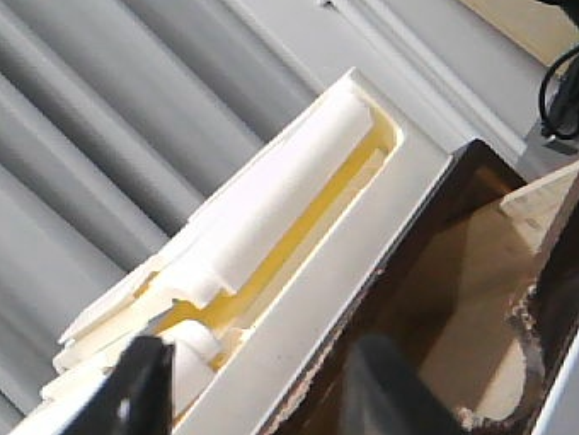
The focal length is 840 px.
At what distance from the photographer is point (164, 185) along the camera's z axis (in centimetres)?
97.1

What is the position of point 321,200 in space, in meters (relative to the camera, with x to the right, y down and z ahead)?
(0.015, -0.008, 0.413)

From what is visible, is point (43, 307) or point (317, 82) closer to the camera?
point (43, 307)

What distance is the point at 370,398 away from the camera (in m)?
0.096

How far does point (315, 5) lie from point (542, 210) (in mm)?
801

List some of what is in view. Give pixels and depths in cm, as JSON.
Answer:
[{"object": "drawer", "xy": [341, 294], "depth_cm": 39.2}]

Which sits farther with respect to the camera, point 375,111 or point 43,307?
point 43,307

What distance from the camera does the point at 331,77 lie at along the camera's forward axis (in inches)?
45.48

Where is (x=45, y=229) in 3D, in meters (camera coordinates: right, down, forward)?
(-0.253, 0.012, 0.864)

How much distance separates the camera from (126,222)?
922 millimetres

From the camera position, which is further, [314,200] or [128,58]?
[128,58]

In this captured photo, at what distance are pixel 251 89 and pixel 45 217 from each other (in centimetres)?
36.0

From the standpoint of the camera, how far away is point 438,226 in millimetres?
427

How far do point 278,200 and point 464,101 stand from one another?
88.7 centimetres

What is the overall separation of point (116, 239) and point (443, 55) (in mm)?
593

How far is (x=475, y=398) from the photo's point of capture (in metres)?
0.419

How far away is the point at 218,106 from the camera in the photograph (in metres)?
1.053

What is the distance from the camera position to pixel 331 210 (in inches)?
16.33
